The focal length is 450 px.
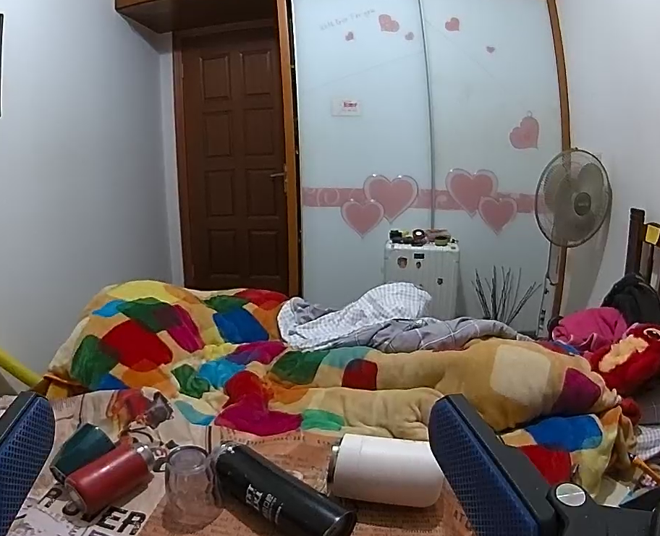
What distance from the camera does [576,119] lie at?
2.080m

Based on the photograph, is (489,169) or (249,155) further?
(249,155)

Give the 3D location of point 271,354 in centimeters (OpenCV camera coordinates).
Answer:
(-14.6, 22.2, 112.3)

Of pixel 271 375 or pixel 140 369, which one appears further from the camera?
pixel 271 375

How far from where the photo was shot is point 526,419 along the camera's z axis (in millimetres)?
807

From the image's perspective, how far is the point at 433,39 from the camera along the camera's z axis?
7.089ft

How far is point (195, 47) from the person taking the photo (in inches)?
112.87

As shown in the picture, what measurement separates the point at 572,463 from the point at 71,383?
1.136 meters

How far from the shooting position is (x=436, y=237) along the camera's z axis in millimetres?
2161

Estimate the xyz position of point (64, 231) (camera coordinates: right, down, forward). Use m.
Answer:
(-1.272, -0.183, 1.891)

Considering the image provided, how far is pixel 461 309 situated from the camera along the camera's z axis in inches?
94.87

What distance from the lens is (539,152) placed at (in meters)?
2.228

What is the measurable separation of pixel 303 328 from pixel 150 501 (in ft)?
2.690

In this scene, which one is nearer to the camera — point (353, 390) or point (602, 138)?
point (353, 390)

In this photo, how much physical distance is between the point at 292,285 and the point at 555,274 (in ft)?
4.674

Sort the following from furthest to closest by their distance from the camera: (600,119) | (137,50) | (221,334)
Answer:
(137,50) → (600,119) → (221,334)

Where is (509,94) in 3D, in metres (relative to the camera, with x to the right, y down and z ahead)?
(1.017, -0.925, 2.184)

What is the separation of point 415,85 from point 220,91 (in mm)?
1434

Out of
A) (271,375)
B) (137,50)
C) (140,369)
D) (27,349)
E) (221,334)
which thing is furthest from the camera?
(137,50)

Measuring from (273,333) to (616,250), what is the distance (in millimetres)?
1595

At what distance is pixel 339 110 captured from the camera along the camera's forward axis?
7.563ft

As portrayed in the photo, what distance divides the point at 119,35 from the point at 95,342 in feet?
7.230

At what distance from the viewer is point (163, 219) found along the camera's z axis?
307.4cm
